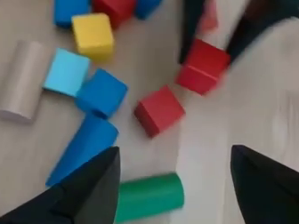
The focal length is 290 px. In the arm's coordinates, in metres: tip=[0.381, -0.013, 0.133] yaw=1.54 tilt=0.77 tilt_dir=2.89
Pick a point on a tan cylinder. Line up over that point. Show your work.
Tan cylinder: pixel (25, 81)
Going straight down, the gripper lands at: (130, 191)
Gap right in the picture: about -0.083 m
Gap up in the picture: about 0.077 m
Picture right, in the arm's axes = (cos(yaw), sin(yaw)) = (cos(1.54), sin(1.54)) = (0.031, 1.000)
Picture up, in the arm's axes = (-sin(yaw), cos(yaw)) = (-1.000, 0.031)
Move = gap right * picture right + gap up * picture up = -0.083 * (0.031, 1.000) + 0.077 * (-1.000, 0.031) = (-0.080, -0.081) m
Target = tip + move = (0.381, -0.013) + (-0.080, -0.081) = (0.301, -0.094) m
Distance to move = sqrt((-0.080)^2 + (-0.081)^2) = 0.114 m
Lined up already (within 0.02 m)? 0.114 >= 0.02, so no
